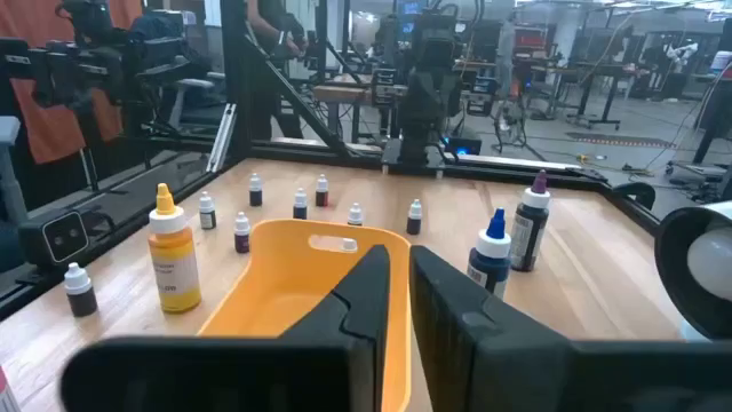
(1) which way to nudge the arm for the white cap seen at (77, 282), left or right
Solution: left
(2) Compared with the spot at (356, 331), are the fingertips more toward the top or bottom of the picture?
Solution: top
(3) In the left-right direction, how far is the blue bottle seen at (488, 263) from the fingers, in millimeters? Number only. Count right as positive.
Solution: 92
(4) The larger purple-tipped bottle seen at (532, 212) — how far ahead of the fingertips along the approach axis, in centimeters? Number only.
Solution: 28.8
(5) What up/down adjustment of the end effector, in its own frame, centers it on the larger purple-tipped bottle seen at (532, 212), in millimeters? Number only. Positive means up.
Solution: -97
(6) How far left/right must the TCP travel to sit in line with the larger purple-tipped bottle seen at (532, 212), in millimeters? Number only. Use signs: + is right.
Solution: 175
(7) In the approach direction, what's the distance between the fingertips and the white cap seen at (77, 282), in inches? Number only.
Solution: 7.0
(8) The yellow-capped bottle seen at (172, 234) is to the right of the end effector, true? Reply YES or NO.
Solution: NO
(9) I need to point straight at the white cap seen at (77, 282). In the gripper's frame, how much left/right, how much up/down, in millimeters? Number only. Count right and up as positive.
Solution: [-258, -118]
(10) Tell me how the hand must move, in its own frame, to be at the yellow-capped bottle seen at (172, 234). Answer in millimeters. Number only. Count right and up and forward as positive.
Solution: [-172, -76, 186]
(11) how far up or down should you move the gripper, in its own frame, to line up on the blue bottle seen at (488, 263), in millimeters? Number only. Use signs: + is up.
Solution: -99
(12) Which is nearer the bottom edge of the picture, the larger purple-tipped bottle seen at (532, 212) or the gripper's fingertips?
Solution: the gripper's fingertips
